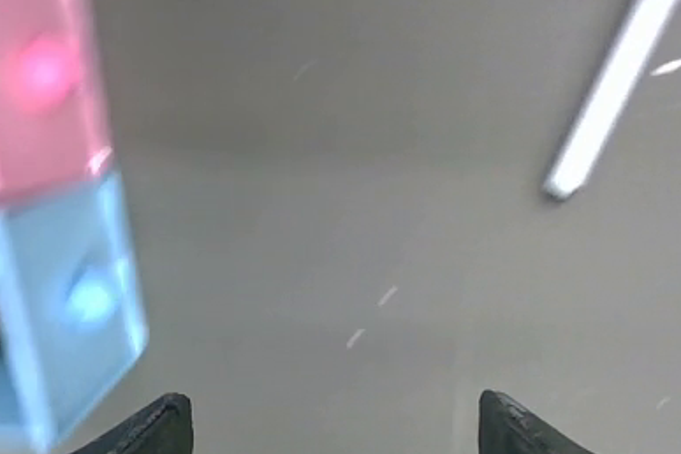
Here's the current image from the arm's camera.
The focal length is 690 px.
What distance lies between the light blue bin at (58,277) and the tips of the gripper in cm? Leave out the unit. 11.6
